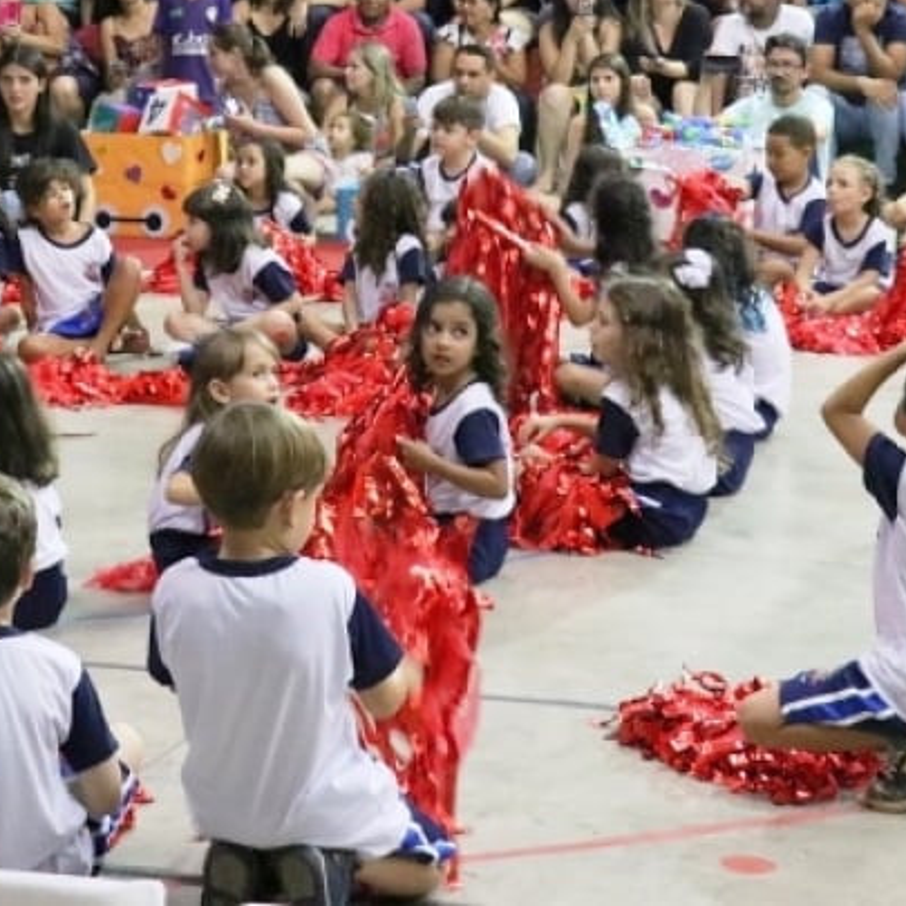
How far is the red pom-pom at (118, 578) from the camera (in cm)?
730.5
